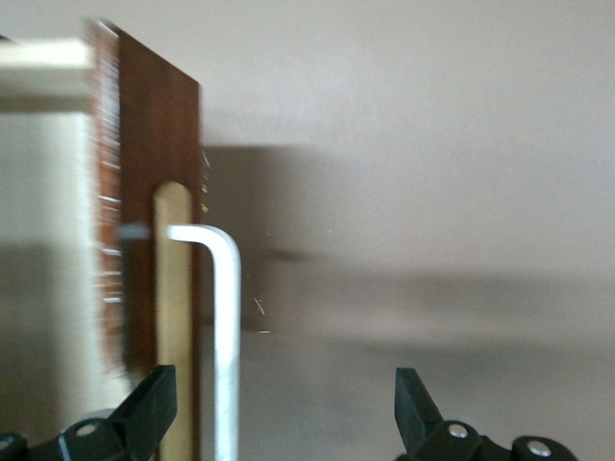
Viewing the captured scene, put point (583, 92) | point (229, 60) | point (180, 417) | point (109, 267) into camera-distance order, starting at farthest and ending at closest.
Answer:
point (229, 60) → point (583, 92) → point (180, 417) → point (109, 267)

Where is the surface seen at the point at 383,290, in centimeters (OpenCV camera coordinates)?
(6.2, 4.7, 31.5)

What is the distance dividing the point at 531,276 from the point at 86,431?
0.994 feet

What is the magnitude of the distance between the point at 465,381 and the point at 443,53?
0.266 meters

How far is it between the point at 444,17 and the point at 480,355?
0.885 ft

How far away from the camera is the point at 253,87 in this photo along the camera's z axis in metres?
0.317

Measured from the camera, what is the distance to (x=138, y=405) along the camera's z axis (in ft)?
0.393

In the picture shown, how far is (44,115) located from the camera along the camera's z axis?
0.247 m

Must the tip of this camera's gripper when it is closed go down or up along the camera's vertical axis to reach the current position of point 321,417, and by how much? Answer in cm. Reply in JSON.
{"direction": "down", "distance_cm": 10.5}

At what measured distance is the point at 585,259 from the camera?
0.926 ft

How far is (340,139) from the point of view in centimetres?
30.7

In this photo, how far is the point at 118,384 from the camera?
0.507 ft

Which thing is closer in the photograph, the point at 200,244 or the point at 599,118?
the point at 200,244

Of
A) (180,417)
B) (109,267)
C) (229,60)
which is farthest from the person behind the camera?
(229,60)

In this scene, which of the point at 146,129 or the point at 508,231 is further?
the point at 508,231

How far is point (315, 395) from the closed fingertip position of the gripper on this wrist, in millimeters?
193

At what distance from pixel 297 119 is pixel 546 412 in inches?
12.43

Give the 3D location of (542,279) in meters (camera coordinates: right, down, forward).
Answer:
(0.182, 0.035, 0.290)

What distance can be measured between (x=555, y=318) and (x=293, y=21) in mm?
319

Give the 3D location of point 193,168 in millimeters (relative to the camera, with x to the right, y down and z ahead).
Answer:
(-61, -34, 193)

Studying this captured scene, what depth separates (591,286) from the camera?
11.17 inches

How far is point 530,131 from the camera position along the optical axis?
27.9 cm

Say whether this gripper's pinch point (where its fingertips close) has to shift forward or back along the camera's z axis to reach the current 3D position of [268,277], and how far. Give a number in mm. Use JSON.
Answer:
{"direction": "forward", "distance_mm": 169}

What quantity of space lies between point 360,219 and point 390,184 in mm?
37

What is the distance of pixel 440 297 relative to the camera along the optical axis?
30.6cm

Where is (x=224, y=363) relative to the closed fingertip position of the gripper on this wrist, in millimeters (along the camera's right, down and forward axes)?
(-29, -3, 6)
